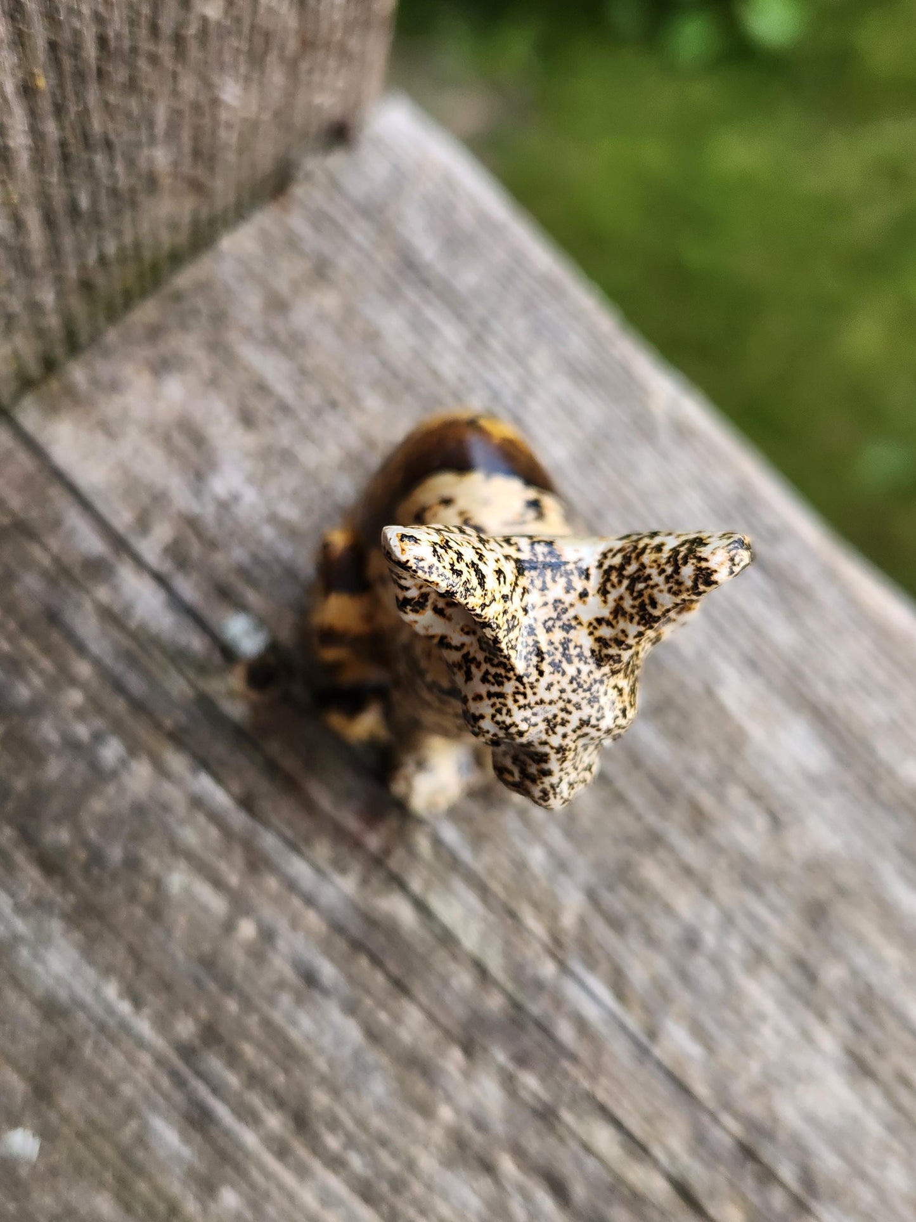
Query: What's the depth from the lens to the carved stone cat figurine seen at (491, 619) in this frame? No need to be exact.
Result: 18 centimetres
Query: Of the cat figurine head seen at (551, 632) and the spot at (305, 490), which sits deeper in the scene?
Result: the spot at (305, 490)
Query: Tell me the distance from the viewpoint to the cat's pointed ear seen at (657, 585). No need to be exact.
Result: 18 centimetres
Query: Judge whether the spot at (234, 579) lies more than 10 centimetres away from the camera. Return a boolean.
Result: true
